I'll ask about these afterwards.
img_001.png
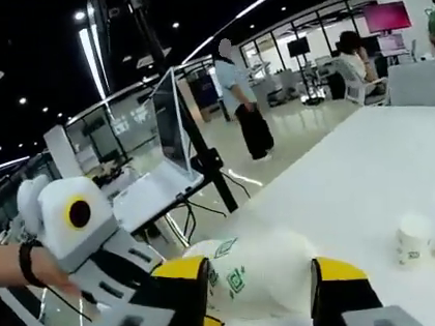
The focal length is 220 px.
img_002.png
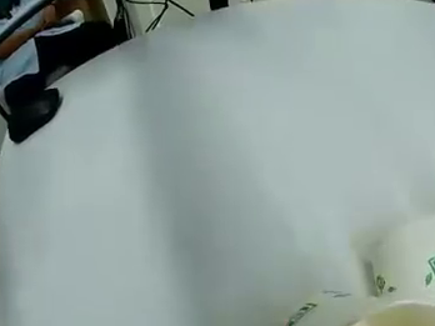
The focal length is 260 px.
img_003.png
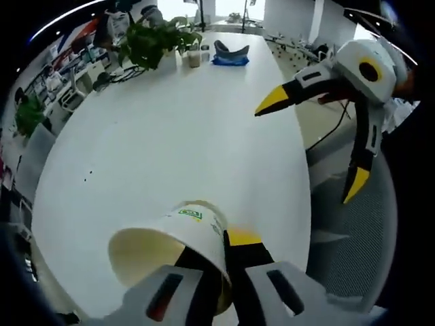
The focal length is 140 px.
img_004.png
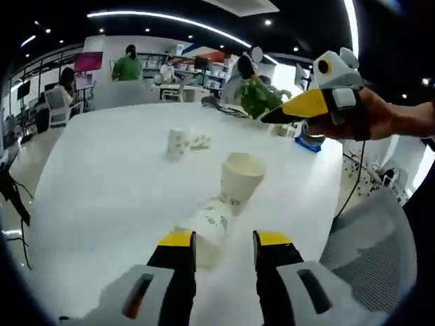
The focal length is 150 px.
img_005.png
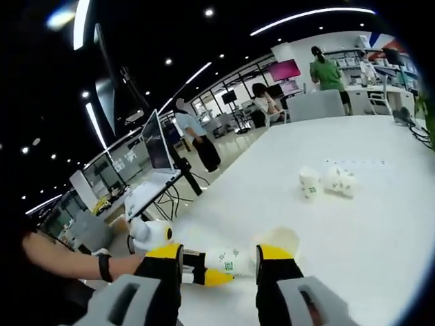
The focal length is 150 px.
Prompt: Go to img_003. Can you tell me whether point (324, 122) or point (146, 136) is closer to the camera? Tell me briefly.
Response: Closer: point (146, 136)

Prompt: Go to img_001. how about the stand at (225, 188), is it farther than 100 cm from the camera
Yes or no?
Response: no

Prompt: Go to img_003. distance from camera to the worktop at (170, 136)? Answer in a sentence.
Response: That's 35.7 cm.

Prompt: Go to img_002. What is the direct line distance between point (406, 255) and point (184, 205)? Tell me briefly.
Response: roughly 14.7 cm

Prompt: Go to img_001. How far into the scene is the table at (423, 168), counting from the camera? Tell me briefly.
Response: About 34.8 cm from the camera.

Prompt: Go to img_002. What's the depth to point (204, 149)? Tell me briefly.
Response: Somewhere near 21.2 cm.

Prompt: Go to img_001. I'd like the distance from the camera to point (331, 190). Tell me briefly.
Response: 47.5 cm from the camera.

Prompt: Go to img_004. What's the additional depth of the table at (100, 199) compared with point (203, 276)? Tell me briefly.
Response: Roughly 6.1 cm farther from the camera.

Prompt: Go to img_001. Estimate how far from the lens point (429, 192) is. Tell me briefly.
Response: Looks like 28.7 cm.

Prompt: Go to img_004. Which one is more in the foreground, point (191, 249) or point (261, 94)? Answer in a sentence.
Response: Point (191, 249) is closer to the camera.

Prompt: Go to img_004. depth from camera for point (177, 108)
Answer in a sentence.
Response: That's 92.7 cm.

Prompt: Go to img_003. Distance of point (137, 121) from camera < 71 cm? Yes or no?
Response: yes

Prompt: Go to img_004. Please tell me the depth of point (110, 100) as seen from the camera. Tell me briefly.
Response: Around 74.0 cm.

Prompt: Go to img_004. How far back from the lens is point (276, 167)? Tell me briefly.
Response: Roughly 46.5 cm from the viewpoint.

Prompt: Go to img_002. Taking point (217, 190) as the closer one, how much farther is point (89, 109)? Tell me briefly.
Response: Estimated 9.0 cm.

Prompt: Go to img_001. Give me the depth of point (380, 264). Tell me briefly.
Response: Looks like 24.4 cm.

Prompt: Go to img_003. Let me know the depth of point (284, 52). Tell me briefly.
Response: Somewhere near 295.0 cm.

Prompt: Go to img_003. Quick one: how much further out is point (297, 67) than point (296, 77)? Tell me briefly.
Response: 228.0 cm, approximately.

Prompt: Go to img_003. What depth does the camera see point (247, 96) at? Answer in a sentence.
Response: The camera is 44.2 cm from point (247, 96).

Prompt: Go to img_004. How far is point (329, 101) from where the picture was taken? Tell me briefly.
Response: 10.9 cm from the camera.

